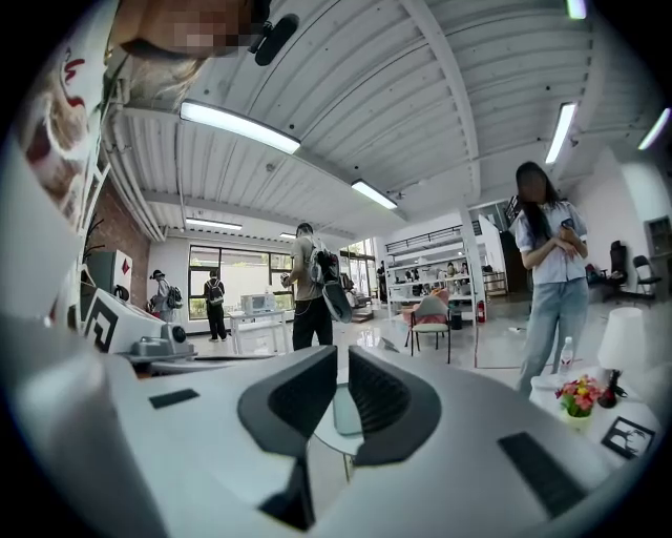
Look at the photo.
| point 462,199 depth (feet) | 10.3 |
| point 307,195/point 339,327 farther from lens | point 339,327 |
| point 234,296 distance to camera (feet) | 14.5 |
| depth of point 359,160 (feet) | 7.1 |
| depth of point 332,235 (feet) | 16.0 |
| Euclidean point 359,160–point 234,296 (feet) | 16.4 |
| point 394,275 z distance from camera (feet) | 14.1 |
